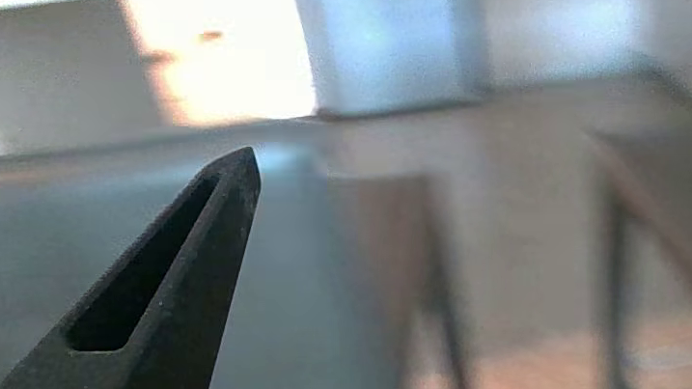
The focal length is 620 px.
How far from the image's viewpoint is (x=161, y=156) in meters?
0.312

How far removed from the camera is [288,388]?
0.371m

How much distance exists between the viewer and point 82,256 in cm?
34.1

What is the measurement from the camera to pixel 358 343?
0.351m

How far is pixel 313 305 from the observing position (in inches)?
13.34

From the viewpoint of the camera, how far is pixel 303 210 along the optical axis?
0.310m

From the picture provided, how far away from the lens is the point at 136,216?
1.070ft

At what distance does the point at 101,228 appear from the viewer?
0.332 meters
